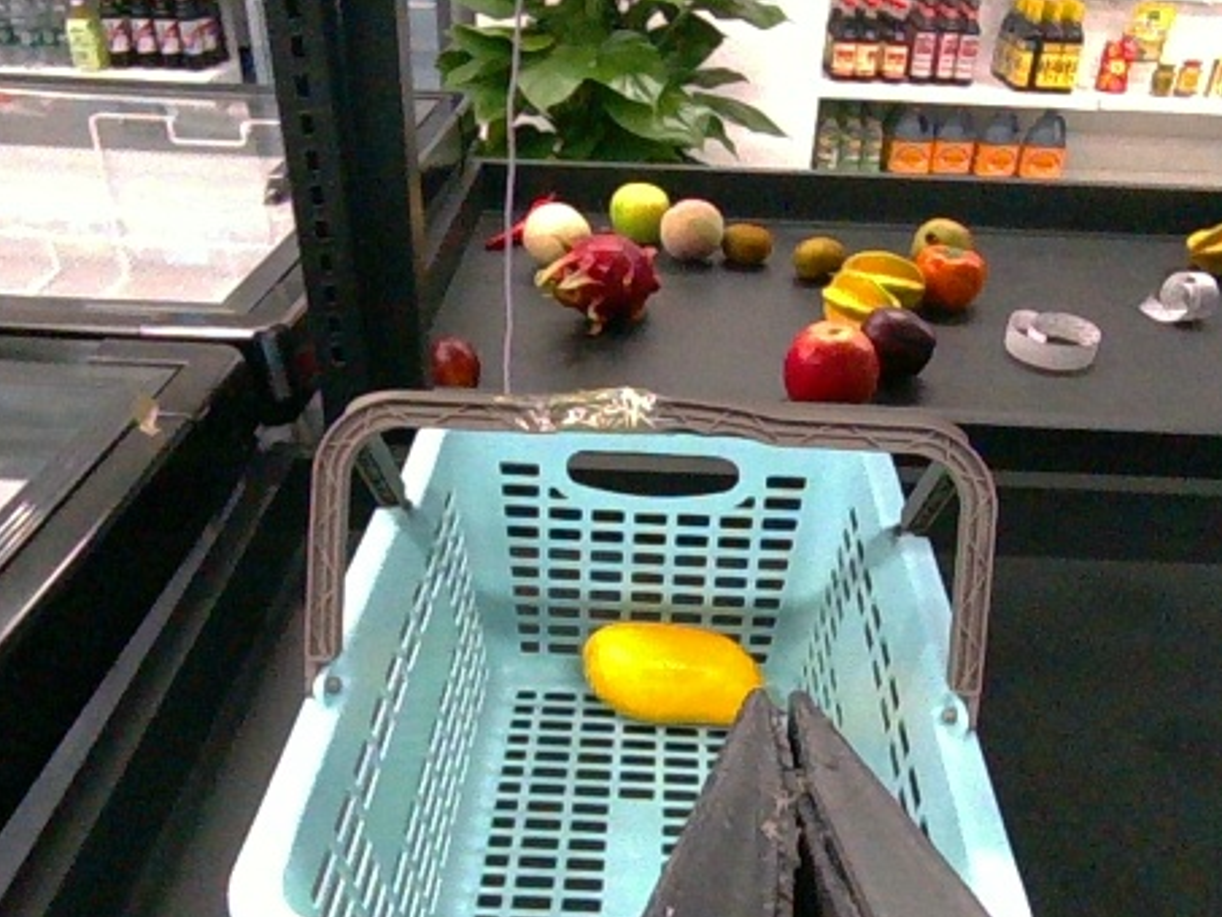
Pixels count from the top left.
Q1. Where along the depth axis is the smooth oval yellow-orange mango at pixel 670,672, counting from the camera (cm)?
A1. About 70.1 cm.

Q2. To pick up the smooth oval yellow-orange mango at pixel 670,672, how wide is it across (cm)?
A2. About 6.6 cm.

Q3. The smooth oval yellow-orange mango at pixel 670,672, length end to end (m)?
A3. About 0.120 m.

